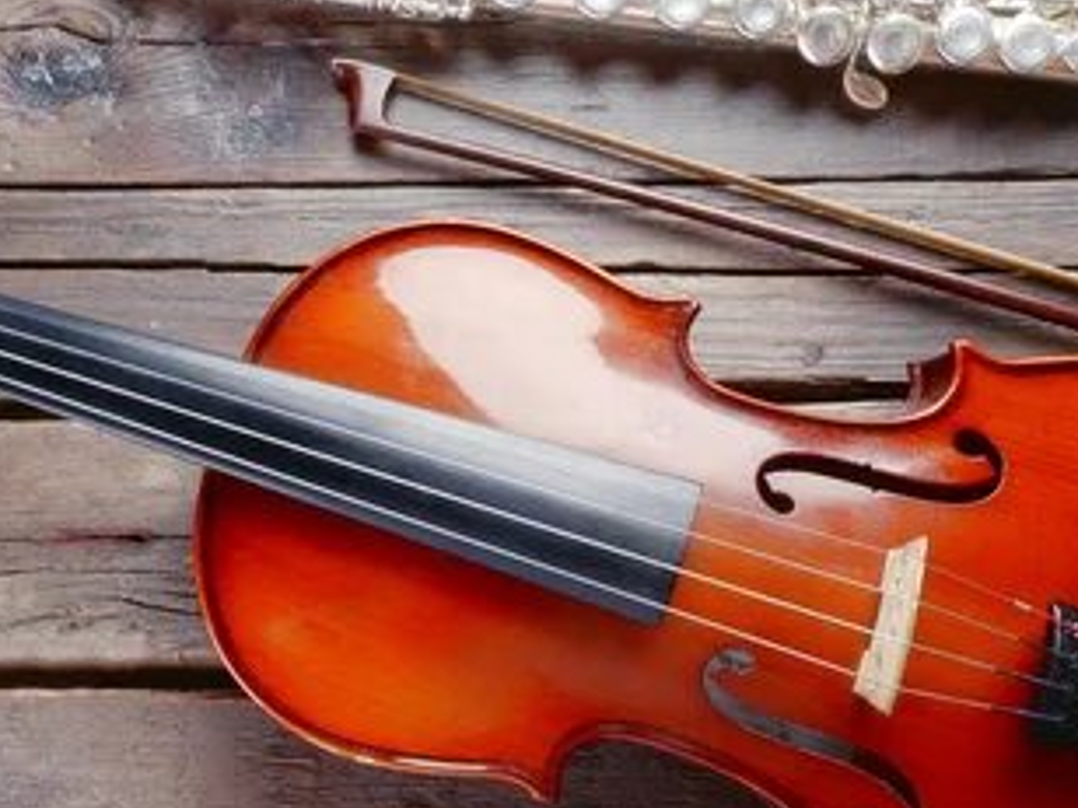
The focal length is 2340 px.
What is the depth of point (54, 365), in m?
0.691
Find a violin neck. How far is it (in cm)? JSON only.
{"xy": [257, 424], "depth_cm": 68.0}
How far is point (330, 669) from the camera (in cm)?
70.0
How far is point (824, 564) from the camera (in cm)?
69.2
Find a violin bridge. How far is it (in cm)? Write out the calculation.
Pixel: (894, 627)
Opposite edges: (876, 708), (918, 536)
Apparent size = √((918 - 876)² + (708 - 536)²) = 177 px
Real size ≈ 5.2 cm
Distance = focal length × real size / apparent size = 2340 × 5.2 / 177 = 68.7 cm
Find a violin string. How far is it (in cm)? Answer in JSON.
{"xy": [589, 501], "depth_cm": 68.0}
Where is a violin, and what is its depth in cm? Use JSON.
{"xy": [722, 585], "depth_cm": 68.8}
